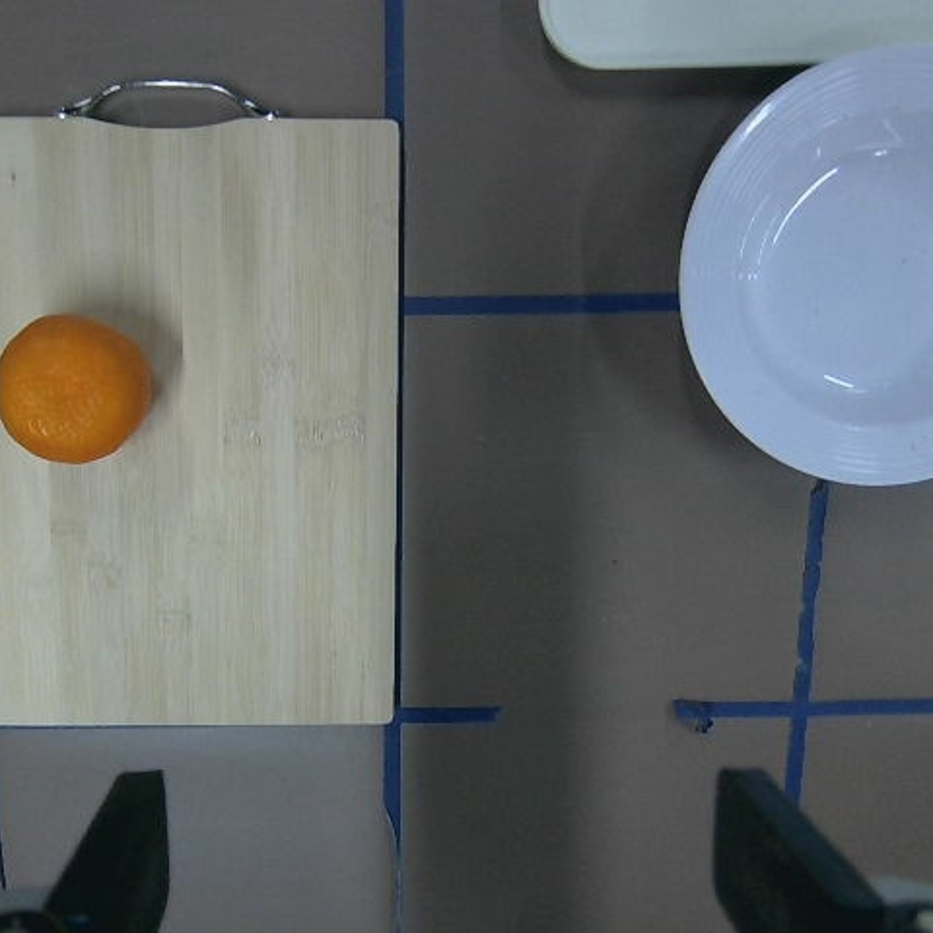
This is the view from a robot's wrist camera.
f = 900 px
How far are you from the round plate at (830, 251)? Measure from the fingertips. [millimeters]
437mm.
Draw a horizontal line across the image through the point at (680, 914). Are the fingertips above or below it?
Above.
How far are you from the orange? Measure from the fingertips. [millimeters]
310mm.
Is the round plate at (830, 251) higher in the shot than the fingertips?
Yes.
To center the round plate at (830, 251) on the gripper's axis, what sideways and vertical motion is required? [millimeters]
Right 236mm, then up 137mm.
